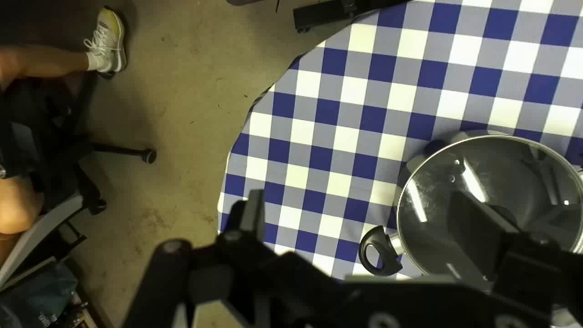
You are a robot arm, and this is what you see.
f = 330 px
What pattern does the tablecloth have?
The tablecloth has a checkered pattern of squares.

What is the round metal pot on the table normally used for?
Cooking food

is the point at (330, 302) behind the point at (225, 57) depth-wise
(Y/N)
N

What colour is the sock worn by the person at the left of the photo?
White

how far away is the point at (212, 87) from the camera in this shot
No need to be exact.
1479 mm

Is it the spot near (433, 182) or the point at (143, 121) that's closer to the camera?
The spot near (433, 182)

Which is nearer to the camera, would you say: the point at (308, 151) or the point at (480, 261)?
The point at (480, 261)

